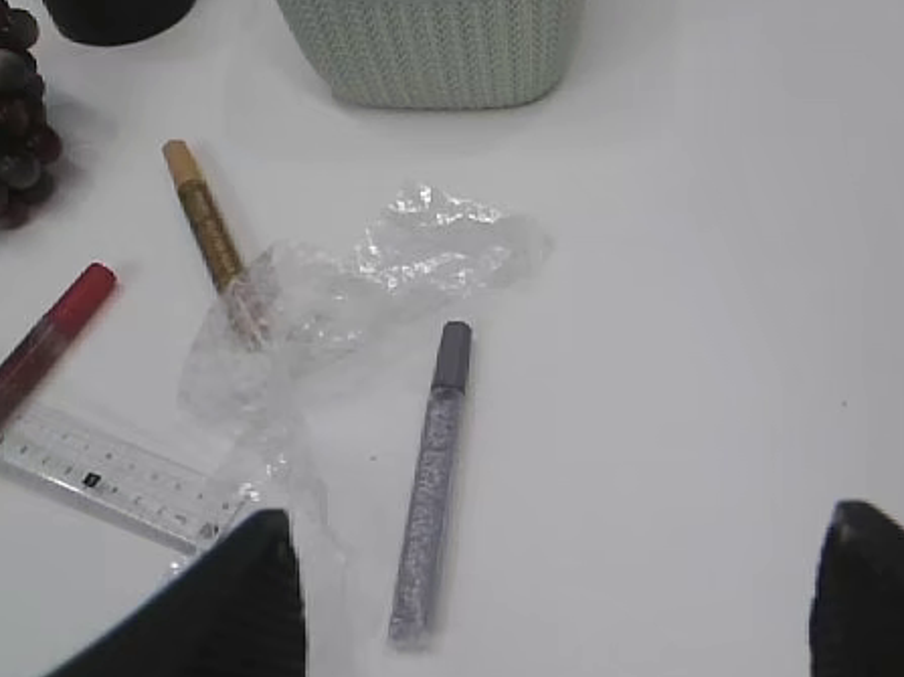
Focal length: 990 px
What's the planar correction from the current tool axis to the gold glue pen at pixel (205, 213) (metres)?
left by 0.148 metres and down by 0.064 metres
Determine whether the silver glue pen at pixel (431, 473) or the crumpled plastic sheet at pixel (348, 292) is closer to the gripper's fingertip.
the silver glue pen
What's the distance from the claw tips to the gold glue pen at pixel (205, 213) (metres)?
0.364 metres
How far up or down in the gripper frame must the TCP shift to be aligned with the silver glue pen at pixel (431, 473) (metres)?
down by 0.125 metres
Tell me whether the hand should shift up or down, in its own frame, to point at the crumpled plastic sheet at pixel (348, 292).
down
